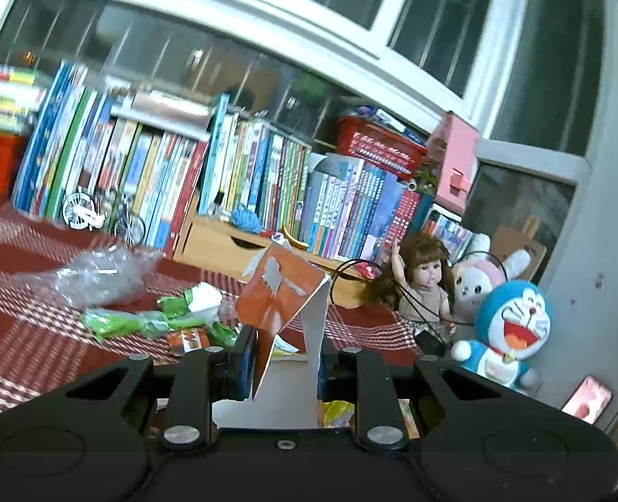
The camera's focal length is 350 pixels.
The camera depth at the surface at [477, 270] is 72.9cm.
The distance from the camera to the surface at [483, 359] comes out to 57.1cm.
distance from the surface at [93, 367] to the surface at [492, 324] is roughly 62.0cm
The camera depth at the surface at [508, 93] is 90.2cm.
